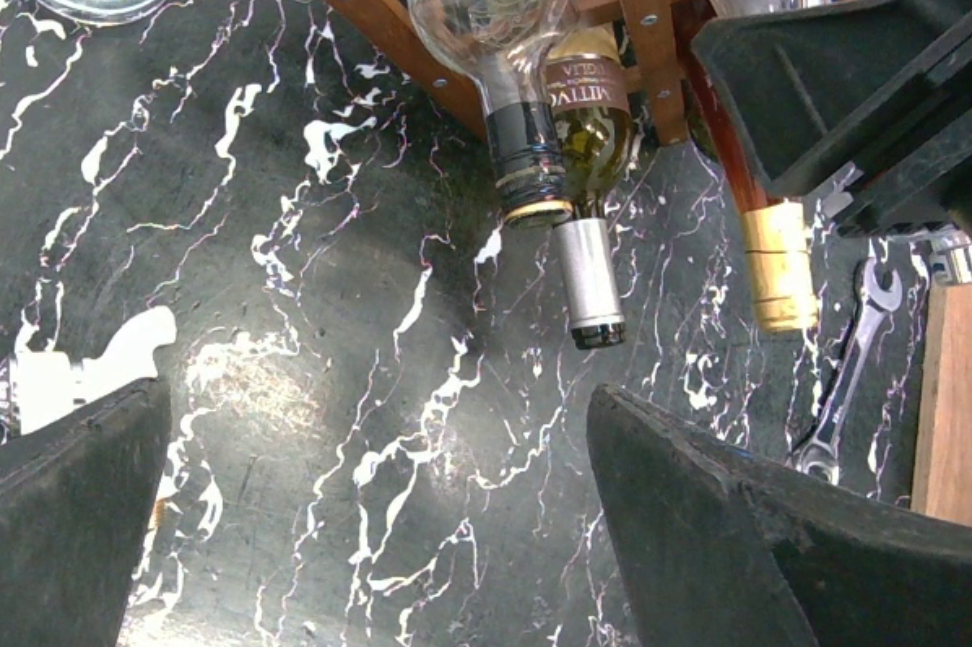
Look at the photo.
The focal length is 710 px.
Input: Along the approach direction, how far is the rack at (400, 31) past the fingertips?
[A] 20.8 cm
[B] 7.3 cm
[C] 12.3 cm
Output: [A] 20.8 cm
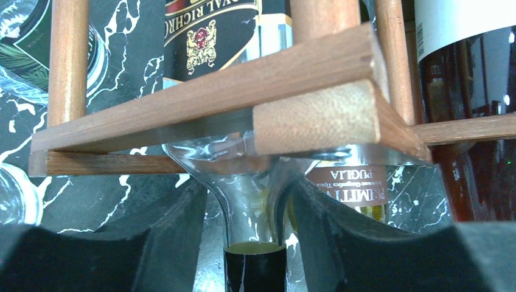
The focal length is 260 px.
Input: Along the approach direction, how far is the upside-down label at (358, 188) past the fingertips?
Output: 0.5 cm
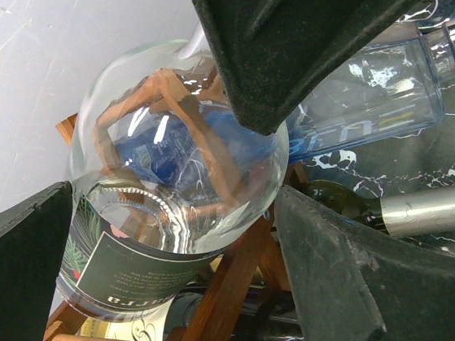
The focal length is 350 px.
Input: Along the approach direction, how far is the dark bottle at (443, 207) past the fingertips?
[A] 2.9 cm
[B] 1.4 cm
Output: [A] 2.9 cm
